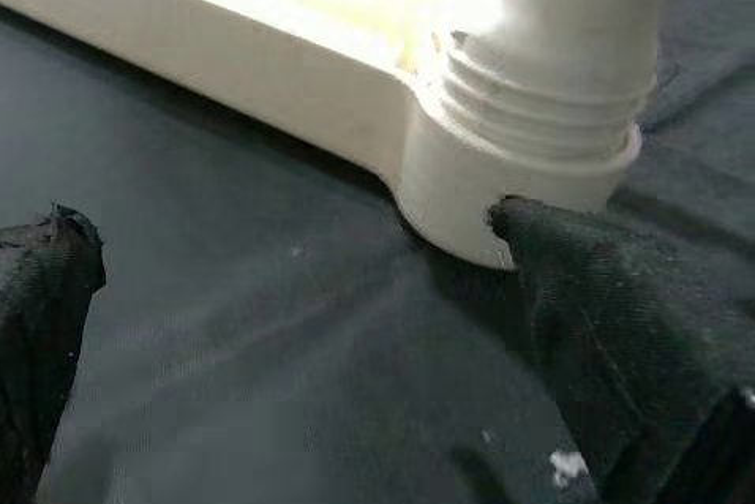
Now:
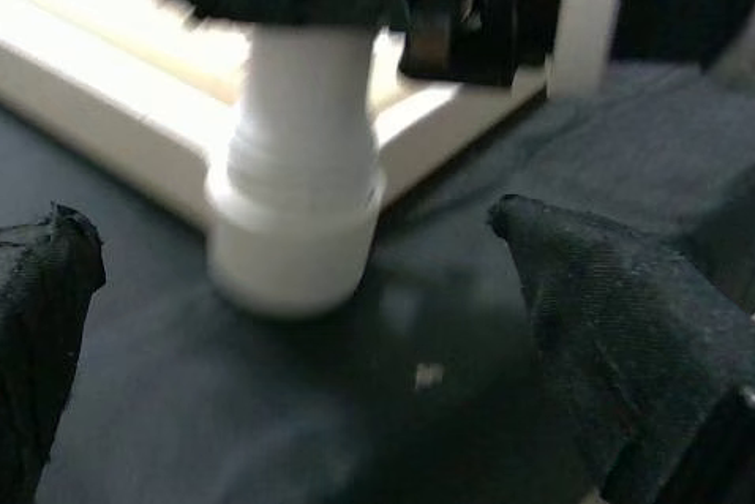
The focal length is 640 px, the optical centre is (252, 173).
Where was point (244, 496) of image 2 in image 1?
out of view
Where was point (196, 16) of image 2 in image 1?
moved
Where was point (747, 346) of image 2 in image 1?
on the gripper
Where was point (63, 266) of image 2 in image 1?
on the gripper
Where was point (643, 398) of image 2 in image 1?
on the gripper
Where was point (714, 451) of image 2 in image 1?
on the gripper
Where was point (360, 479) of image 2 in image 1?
out of view
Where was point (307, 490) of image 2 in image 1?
out of view
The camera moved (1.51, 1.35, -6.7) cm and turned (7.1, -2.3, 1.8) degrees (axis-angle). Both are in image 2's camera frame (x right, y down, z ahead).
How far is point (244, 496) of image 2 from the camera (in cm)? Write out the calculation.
Same point in image 1: out of view, so can't triangulate
Estimated depth ≈ 15.7 cm
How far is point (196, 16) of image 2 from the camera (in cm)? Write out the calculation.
Same point in image 1: it moved, so can't triangulate
Estimated depth ≈ 16.1 cm
